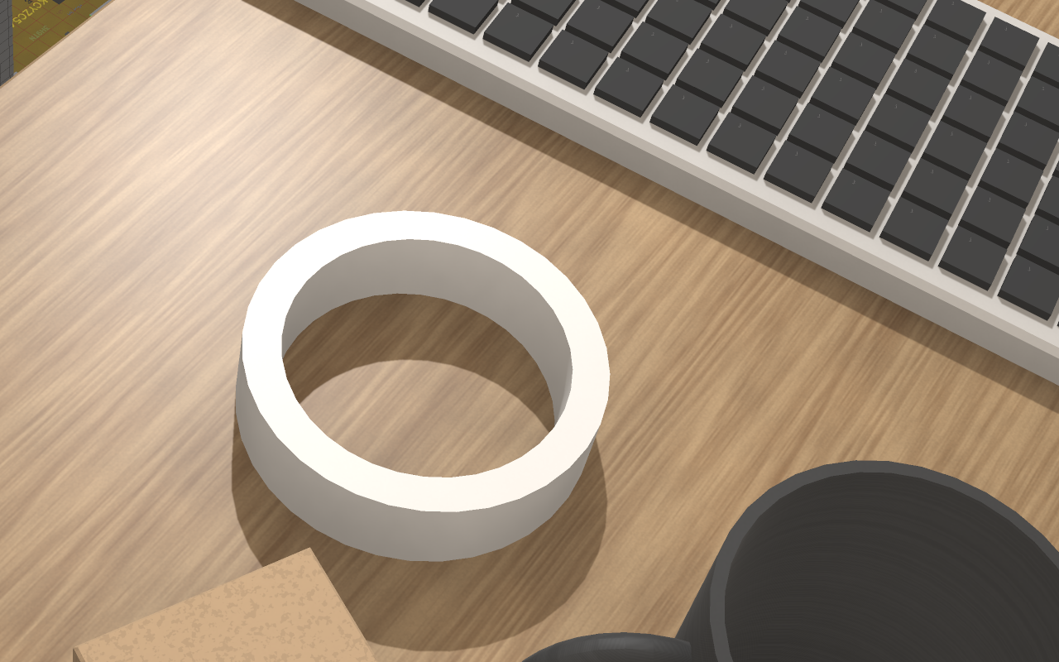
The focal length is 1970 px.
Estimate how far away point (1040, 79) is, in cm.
63.3
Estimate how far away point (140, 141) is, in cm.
56.6
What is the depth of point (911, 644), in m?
0.46
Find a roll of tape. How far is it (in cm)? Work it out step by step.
Position in the image: (455, 275)
Edges: (243, 327), (593, 444)
Size in the image = sqrt((593 - 243)^2 + (444 - 327)^2) = 369 px
Real size: about 9.4 cm
Distance = focal length * real size / size in the image = 1970 * 9.4 / 369 = 50.2 cm
